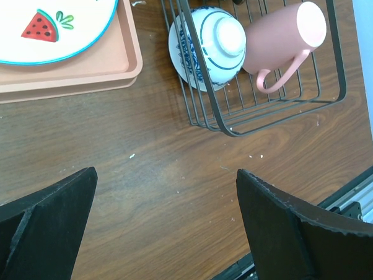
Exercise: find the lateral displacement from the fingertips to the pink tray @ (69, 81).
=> 10.4 cm left
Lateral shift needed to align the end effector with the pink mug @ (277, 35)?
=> 13.9 cm right
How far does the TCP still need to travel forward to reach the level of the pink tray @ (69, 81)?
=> 12.6 cm
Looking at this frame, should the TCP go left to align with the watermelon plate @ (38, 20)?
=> Yes
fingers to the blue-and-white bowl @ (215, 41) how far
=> 20.6 cm
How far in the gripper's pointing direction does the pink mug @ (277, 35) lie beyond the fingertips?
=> 22.4 cm
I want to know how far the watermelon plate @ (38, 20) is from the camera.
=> 24.5 cm
